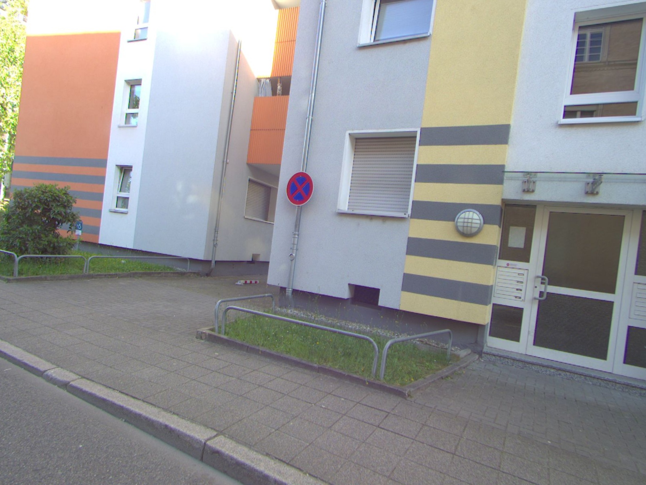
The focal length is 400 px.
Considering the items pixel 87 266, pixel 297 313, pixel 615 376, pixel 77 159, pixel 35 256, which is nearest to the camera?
pixel 615 376

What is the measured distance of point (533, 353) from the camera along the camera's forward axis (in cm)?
591

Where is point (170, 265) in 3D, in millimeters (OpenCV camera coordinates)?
(-4750, 688, 12211)

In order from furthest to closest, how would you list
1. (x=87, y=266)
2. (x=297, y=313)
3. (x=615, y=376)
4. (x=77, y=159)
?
(x=77, y=159)
(x=87, y=266)
(x=297, y=313)
(x=615, y=376)

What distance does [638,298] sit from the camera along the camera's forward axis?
5.41 meters

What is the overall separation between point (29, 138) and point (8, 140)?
1015 inches

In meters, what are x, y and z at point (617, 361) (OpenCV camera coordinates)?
(3.91, 1.52, 5.48)

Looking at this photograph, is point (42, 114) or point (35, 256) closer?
point (35, 256)

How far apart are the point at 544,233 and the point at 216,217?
8.84 meters

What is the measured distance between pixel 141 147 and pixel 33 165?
567cm

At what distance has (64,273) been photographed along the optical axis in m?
8.60

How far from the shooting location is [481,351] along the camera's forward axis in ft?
19.5

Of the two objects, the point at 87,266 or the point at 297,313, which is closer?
the point at 297,313

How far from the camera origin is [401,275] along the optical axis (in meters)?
6.40

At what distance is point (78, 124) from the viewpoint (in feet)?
46.1

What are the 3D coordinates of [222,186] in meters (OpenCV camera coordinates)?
(-3.04, -1.61, 11.93)

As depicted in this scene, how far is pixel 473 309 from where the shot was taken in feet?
19.4

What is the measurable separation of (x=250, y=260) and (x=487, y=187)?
9559 mm

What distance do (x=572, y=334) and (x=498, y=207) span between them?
1962 millimetres

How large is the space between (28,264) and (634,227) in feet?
36.1

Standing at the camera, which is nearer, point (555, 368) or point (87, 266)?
point (555, 368)

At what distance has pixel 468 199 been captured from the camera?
602 centimetres

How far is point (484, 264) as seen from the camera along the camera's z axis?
5.84 meters
